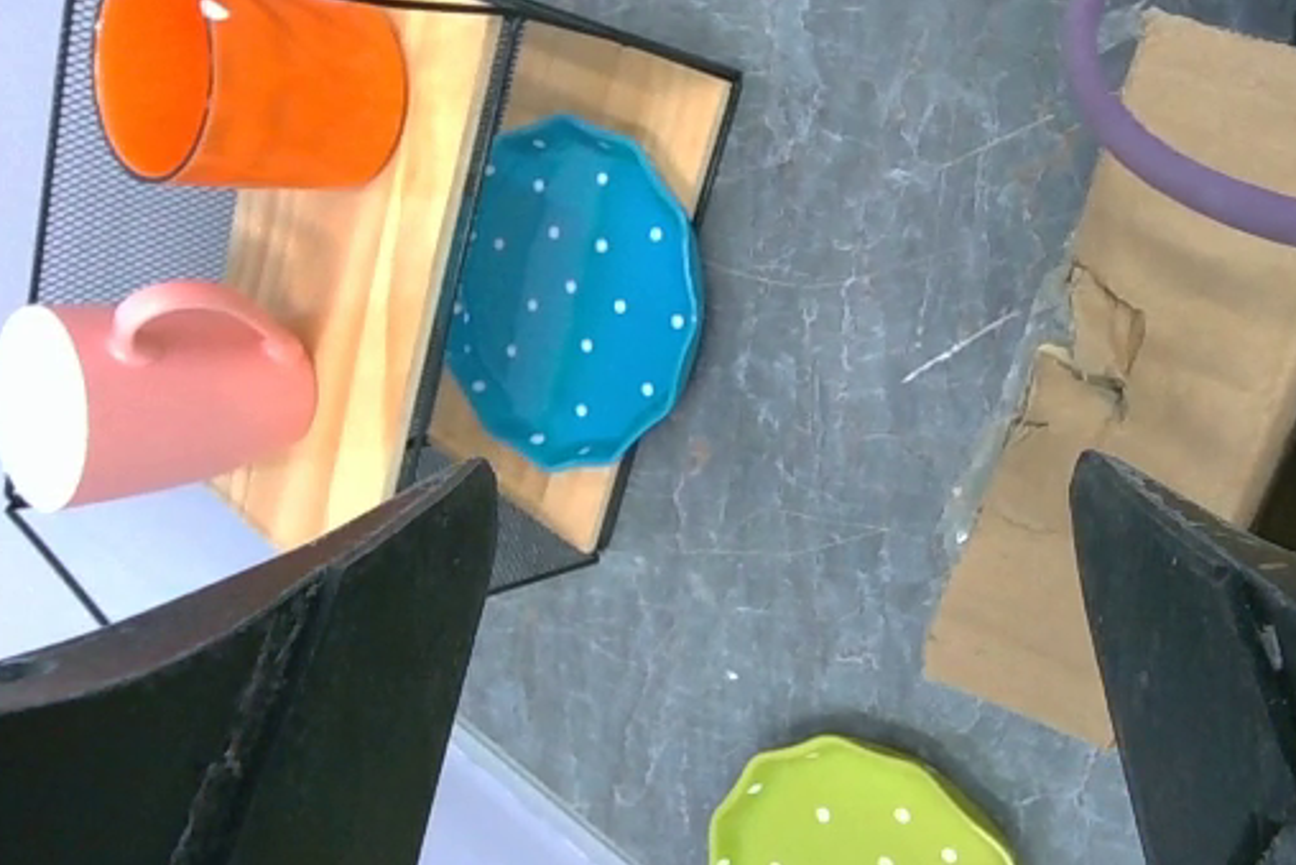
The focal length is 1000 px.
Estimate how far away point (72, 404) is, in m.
0.38
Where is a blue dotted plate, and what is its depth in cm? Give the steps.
Pixel: (577, 320)
Edges: (547, 468), (613, 135)
Span in the image = √((613 − 547)² + (468 − 135)²) = 339 px
Real span ≈ 19.2 cm
Distance from the camera = focal length × real span ÷ span in the image = 1000 × 19.2 ÷ 339 = 56.6 cm
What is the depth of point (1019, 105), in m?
0.46
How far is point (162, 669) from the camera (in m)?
0.07
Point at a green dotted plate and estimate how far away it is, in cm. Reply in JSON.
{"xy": [843, 848], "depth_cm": 51.9}
